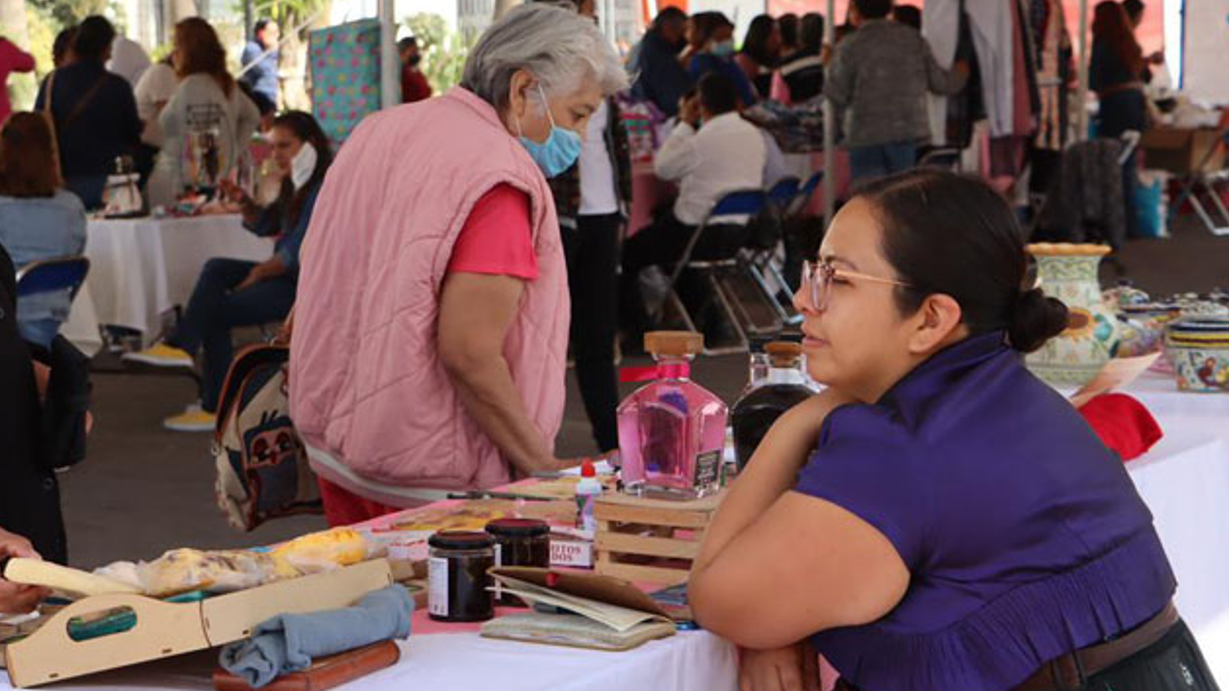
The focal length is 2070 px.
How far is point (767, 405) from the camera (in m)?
2.79
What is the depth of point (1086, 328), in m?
3.58
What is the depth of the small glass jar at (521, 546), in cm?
243.0
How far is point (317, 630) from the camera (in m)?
1.99
